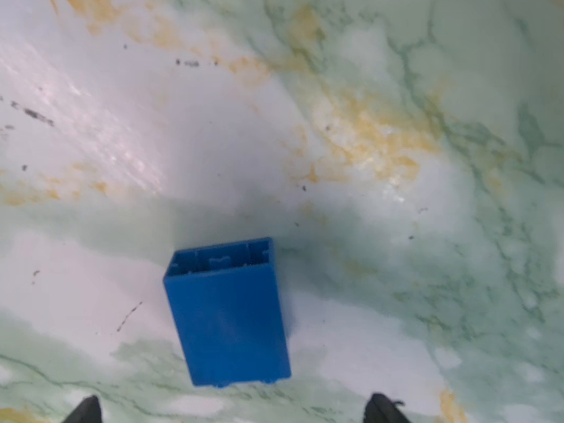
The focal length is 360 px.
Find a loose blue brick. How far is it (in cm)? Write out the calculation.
Position in the image: (229, 313)
Edge pixels: (174, 323), (280, 308)
Size in pixels = √((280 - 174)² + (323 - 308)²) = 107 px
Physical size ≈ 3.1 cm
Depth = focal length × physical size / size in pixels = 360 × 3.1 / 107 = 10.4 cm
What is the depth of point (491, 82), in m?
0.090
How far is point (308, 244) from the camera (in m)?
0.110
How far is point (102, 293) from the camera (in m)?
0.123
